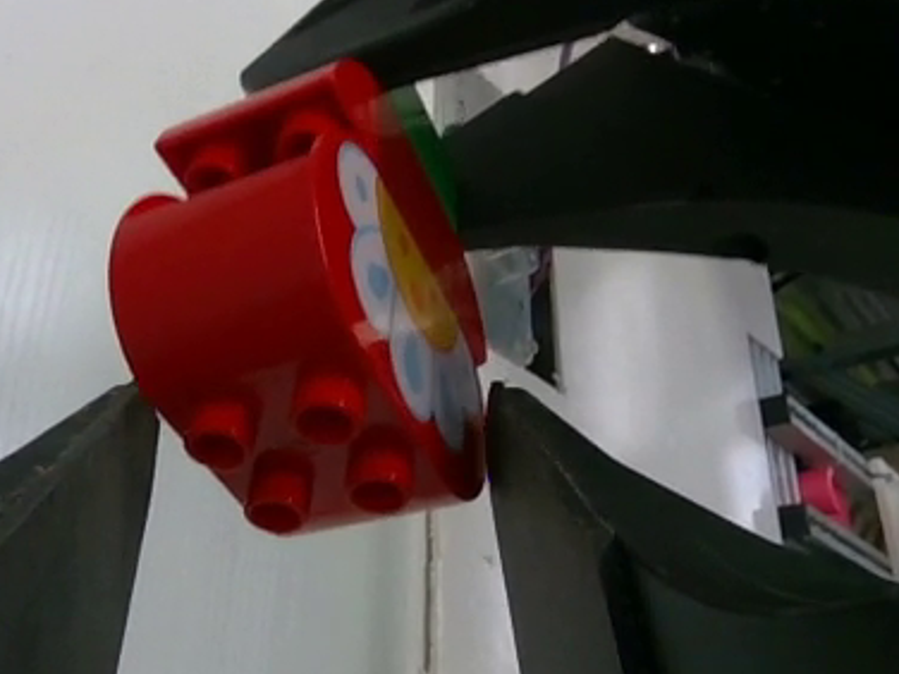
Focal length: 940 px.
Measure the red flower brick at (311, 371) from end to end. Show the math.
Real span: about 6.4 cm
Edge pixels: (241, 102), (351, 522)
Apparent span = sqrt((351 - 241)^2 + (522 - 102)^2) = 434 px
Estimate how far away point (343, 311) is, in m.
0.113
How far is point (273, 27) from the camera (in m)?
0.483
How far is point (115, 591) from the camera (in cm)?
12.8
